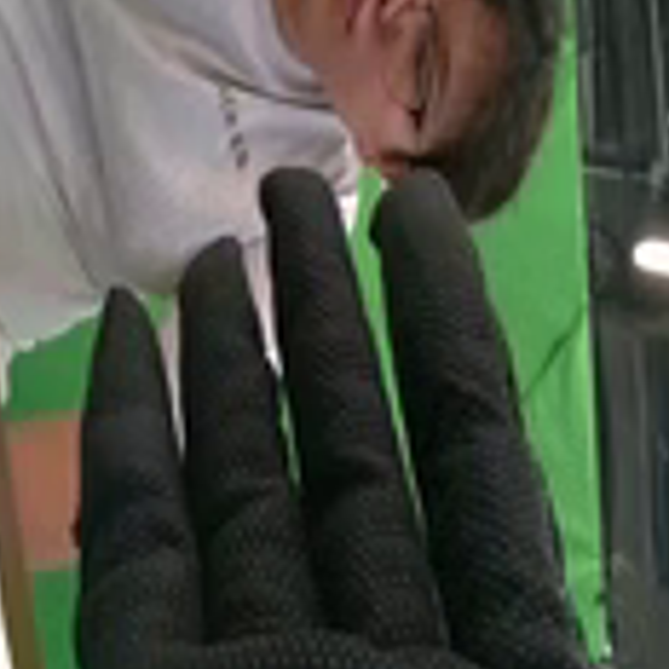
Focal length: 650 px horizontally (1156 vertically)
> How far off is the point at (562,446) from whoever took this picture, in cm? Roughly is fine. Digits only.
149
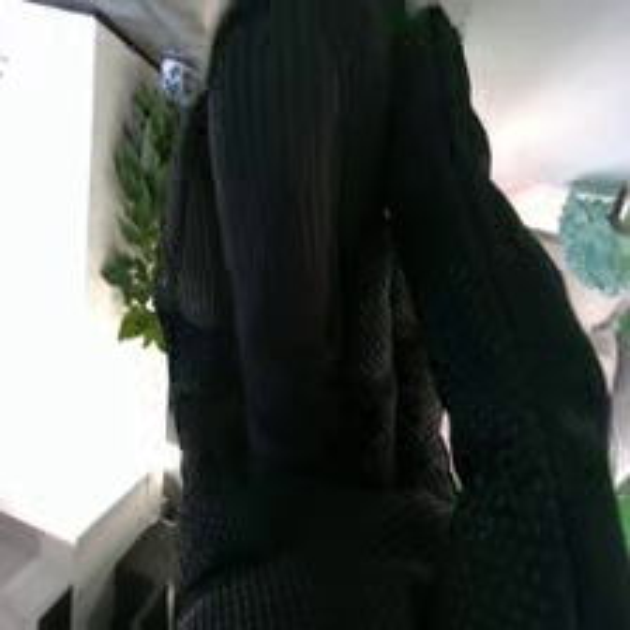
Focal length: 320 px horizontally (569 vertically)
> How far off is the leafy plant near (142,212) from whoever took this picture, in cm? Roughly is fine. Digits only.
237
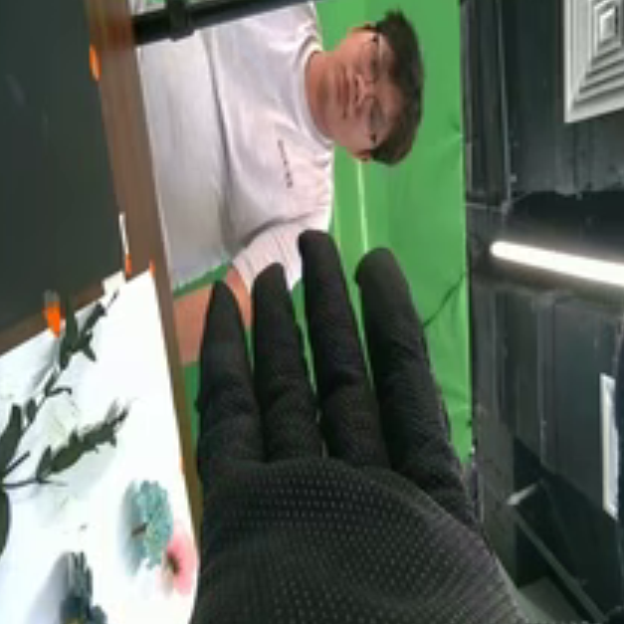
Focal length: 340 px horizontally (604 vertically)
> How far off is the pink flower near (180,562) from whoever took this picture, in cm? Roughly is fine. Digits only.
37
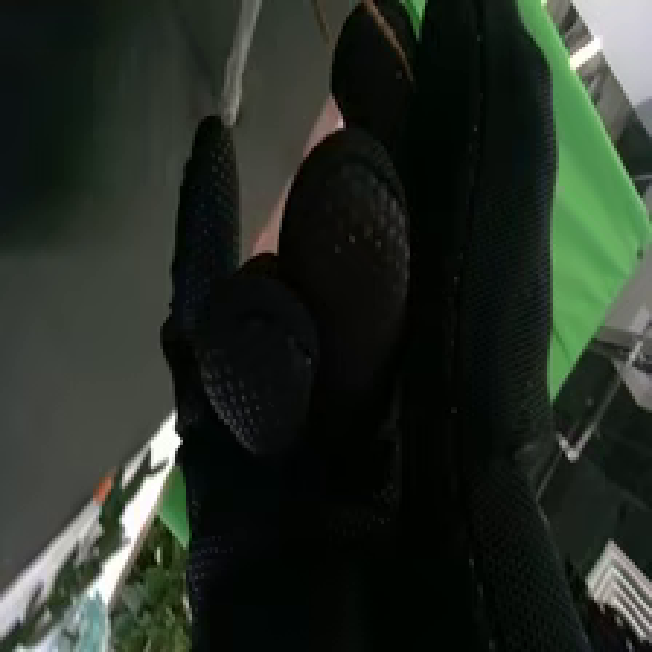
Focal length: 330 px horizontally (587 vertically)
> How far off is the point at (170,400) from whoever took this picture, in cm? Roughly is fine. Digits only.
27
